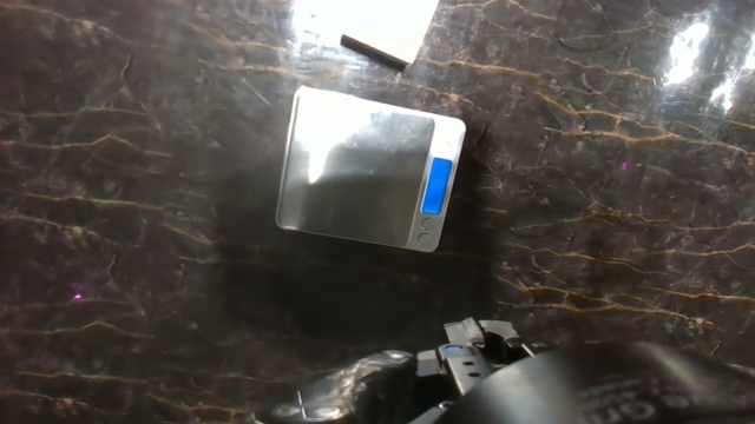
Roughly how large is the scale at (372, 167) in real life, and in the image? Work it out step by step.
Actual span ≈ 12.8 cm
Edge pixels: (284, 156), (452, 185)
Span in pixels = √((452 - 284)² + (185 - 156)²) = 170 px
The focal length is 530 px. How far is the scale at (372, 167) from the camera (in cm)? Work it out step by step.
Distance from the camera = focal length × actual span / span in pixels = 530 × 12.8 / 170 = 39.9 cm
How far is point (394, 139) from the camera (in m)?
0.395
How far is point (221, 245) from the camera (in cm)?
41.0
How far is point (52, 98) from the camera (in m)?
0.371
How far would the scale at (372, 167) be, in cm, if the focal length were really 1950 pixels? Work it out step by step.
Distance from the camera = focal length × actual span / span in pixels = 1950 × 12.8 / 170 = 146.8 cm
